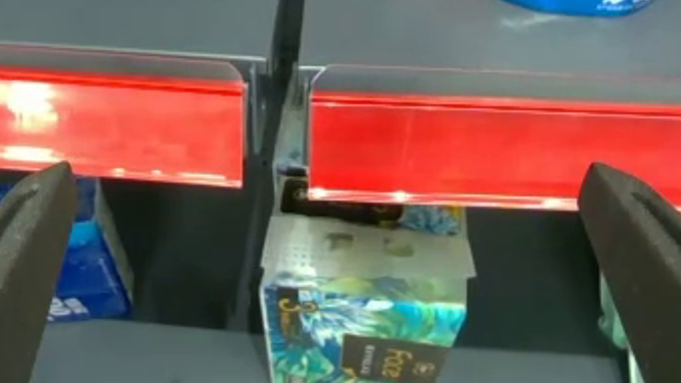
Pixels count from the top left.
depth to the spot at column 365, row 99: 23 centimetres
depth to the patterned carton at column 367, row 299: 41 centimetres
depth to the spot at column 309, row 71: 23 centimetres
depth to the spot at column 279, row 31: 25 centimetres
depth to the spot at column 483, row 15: 25 centimetres
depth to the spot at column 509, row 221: 66 centimetres
